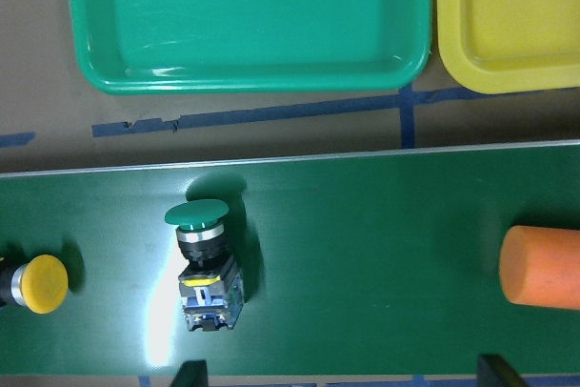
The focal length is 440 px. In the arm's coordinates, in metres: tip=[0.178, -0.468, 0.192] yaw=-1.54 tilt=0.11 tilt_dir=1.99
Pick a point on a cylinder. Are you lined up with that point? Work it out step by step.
Cylinder: pixel (550, 267)
Spot straight below the gripper: (345, 265)
Offset right in the image ≈ 0.116 m
Offset up in the image ≈ 0.006 m
Image right, in the arm's axes = (cos(yaw), sin(yaw)) = (cos(-1.54), sin(-1.54)) = (0.031, -1.000)
Image up, in the arm's axes = (-sin(yaw), cos(yaw)) = (1.000, 0.031)
Move = offset right × image right + offset up × image up = 0.116 × (0.031, -1.000) + 0.006 × (1.000, 0.031) = (0.010, -0.116) m
New position = tip + move = (0.178, -0.468) + (0.010, -0.116) = (0.188, -0.584) m
Distance to move = √(0.010² + (-0.116)²) = 0.116 m
Lined up (within 0.02 m)? 0.116 ≥ 0.02, so no
